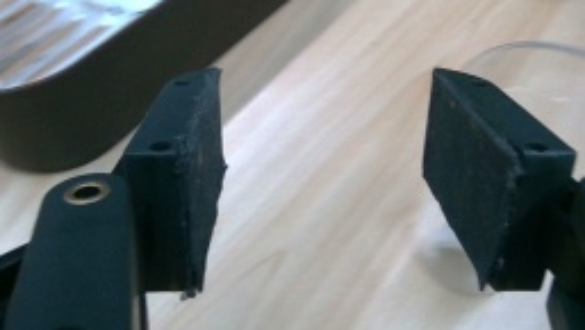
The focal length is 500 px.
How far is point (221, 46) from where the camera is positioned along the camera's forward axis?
10.65 inches

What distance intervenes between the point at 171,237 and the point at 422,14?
0.867 ft

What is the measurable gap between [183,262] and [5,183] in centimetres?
18.8

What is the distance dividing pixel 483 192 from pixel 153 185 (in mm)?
57

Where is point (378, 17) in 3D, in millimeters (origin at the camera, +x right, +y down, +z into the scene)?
(54, -92, 301)

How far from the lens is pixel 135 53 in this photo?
0.216 meters

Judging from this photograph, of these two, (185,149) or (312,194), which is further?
(312,194)

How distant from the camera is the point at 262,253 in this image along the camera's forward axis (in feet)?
0.728

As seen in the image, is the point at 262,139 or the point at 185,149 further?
the point at 262,139

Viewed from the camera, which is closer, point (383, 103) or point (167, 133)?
point (167, 133)

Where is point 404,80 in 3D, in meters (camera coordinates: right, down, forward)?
(0.063, -0.048, 0.275)

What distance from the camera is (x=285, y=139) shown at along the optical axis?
25.3 cm

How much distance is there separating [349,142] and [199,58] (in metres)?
0.091

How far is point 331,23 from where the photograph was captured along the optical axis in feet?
0.972

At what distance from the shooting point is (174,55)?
24.0cm

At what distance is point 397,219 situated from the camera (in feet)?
0.765

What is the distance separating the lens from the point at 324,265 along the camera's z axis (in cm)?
22.1
